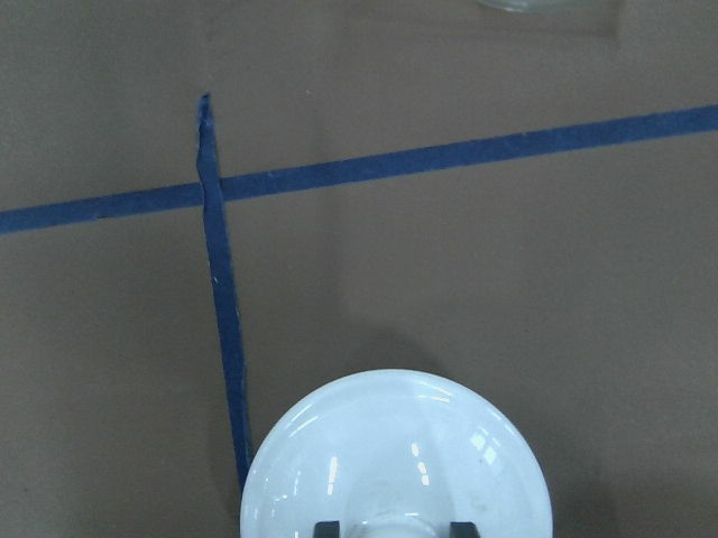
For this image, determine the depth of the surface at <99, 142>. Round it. 21cm
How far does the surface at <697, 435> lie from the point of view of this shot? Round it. 20cm
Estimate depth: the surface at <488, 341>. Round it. 21cm
